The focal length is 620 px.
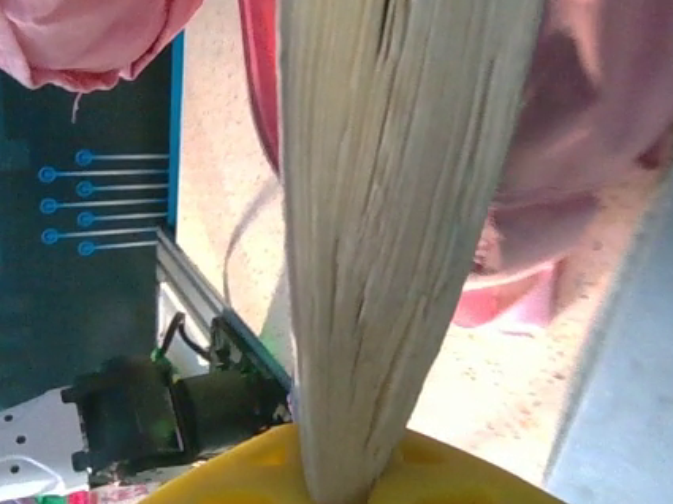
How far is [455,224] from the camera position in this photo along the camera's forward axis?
6.7 centimetres

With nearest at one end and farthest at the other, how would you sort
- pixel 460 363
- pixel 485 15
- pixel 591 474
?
pixel 485 15, pixel 591 474, pixel 460 363

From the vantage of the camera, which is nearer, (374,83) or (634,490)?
(374,83)

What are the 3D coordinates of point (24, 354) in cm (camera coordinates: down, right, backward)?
(12.2, -37.4, -74.4)

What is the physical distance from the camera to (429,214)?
0.215ft

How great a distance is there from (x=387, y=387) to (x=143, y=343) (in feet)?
2.64

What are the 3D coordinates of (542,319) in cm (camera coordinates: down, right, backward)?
(2.8, 8.7, -26.3)

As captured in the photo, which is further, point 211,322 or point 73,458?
point 211,322

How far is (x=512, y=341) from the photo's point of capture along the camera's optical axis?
0.28 meters

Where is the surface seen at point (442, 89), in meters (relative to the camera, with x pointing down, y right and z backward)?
(-0.016, 0.011, -0.061)

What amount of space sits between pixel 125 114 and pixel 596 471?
63.7 cm

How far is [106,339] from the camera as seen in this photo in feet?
2.61

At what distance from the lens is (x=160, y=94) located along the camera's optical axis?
0.71 metres

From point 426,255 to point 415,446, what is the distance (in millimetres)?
30

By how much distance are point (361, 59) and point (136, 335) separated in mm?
814

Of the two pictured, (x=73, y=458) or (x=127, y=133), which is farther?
(x=127, y=133)

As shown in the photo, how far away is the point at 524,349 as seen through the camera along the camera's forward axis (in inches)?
10.83

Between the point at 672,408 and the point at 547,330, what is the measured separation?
85 millimetres

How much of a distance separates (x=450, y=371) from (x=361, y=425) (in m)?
0.26

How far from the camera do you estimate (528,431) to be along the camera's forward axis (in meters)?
0.28

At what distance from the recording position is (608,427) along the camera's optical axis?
0.656 ft

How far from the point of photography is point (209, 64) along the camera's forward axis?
57.2cm

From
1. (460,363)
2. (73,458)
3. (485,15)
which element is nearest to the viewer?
(485,15)
